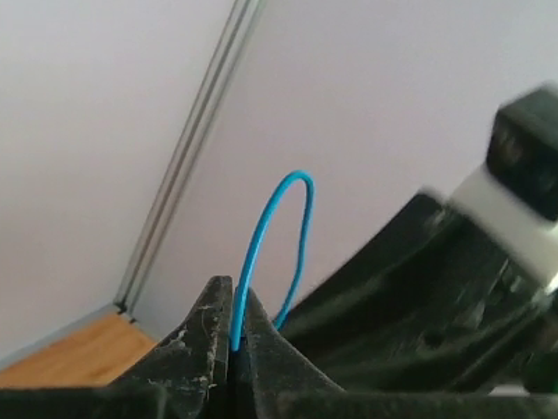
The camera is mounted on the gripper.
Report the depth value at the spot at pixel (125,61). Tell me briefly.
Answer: I'd estimate 27.0 inches.
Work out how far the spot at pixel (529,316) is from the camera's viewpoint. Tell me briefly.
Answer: Around 9.2 inches.
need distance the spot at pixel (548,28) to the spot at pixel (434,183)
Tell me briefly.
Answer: ~9.7 inches
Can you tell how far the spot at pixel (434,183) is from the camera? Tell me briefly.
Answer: Close to 32.5 inches.
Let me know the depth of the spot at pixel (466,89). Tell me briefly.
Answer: It's roughly 31.1 inches from the lens.
